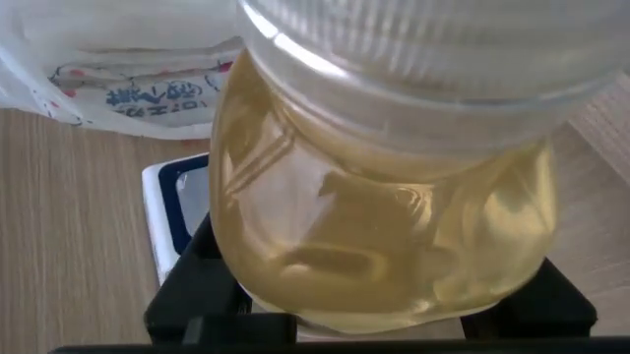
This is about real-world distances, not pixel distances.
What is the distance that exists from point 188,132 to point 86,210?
0.116 m

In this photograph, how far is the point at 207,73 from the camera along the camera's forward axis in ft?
1.384

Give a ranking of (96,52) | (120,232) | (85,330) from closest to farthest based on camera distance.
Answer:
(85,330) → (120,232) → (96,52)

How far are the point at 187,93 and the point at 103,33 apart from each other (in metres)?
0.121

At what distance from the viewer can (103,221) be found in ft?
0.955

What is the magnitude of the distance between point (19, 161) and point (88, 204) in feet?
0.252

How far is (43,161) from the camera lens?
304 millimetres

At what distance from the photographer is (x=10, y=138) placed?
30.5 cm

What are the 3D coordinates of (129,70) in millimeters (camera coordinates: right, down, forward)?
(-226, -127, 388)

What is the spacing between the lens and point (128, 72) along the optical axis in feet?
1.270

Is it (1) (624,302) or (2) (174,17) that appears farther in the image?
(2) (174,17)

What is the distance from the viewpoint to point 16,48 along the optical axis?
0.884 ft

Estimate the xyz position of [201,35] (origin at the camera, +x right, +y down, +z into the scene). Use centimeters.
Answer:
(-15.3, -18.8, 43.2)

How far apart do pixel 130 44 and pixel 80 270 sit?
0.278 metres

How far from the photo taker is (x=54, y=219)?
27.9 cm

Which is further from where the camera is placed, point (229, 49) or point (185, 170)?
point (229, 49)

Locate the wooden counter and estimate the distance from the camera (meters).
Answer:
(59,256), 0.266 meters

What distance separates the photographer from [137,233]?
29.4cm

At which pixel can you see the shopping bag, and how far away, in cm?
[118, 49], 39.2 cm
